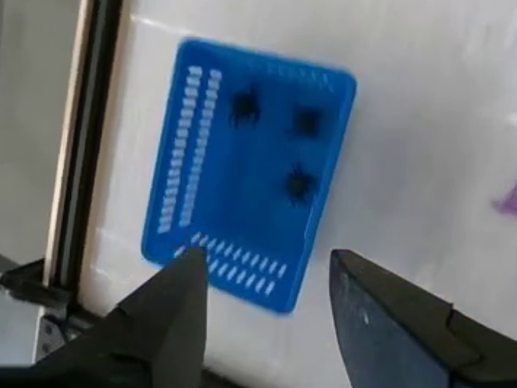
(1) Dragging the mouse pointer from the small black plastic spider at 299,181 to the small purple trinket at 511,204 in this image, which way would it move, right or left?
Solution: right
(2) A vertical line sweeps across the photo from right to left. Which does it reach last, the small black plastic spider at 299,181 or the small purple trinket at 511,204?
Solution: the small black plastic spider
